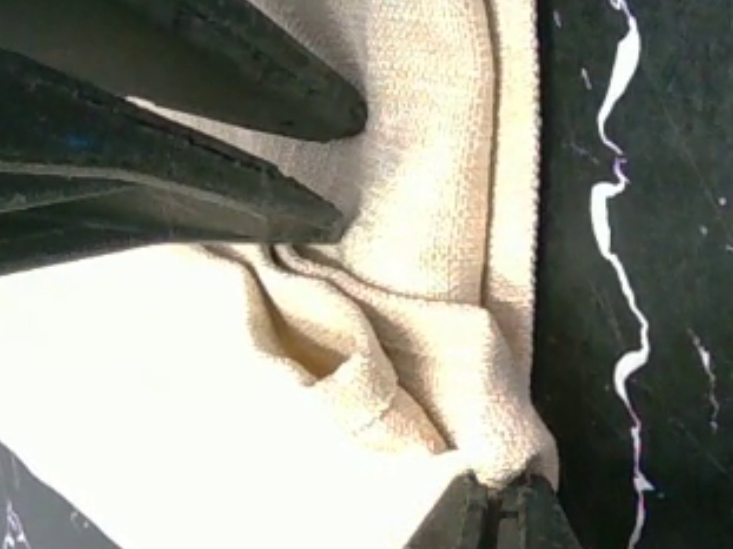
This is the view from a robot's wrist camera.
What depth would a depth sensor at the camera report for point 295,69 in inches? No need to be exact.
Answer: 6 inches.
Which one is less deep in the scene, point 29,298 or point 229,474?
Answer: Point 229,474 is closer to the camera.
Quick one: depth of point 536,314 in inches? No need to be exact.
Answer: 6 inches.
Find the distance between point 543,359 and the camera. [inches] No need to be exact.
Answer: 6 inches.
